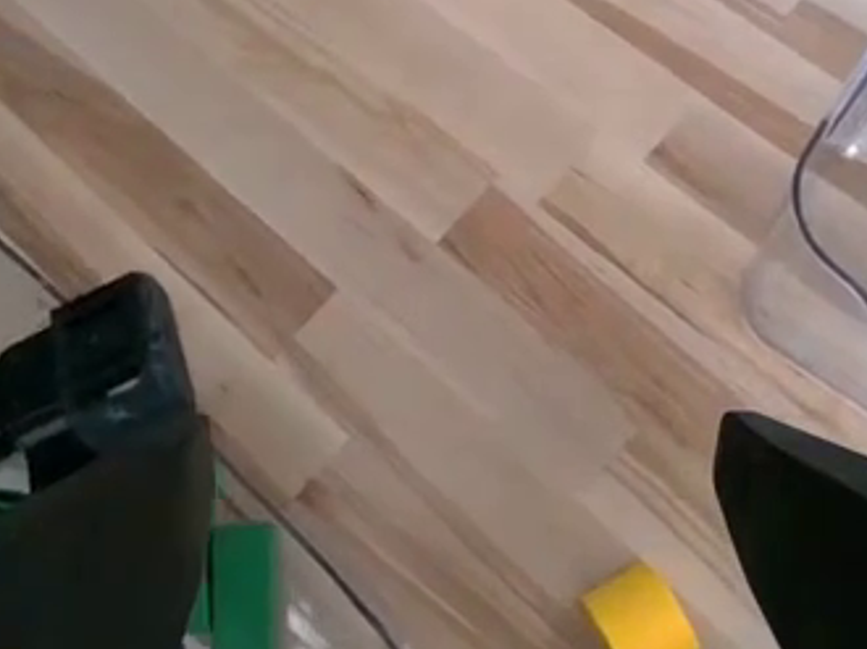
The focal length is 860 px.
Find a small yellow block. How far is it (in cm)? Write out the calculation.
Location: (644, 624)
Opposite edges: (604, 646), (680, 600)
Size in the image = √((680 - 604)² + (646 - 600)²) = 89 px
Actual size ≈ 3.3 cm
Depth = focal length × actual size / size in the image = 860 × 3.3 / 89 = 31.9 cm
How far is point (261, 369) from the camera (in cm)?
37.9
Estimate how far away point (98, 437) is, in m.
0.253
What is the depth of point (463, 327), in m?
0.374
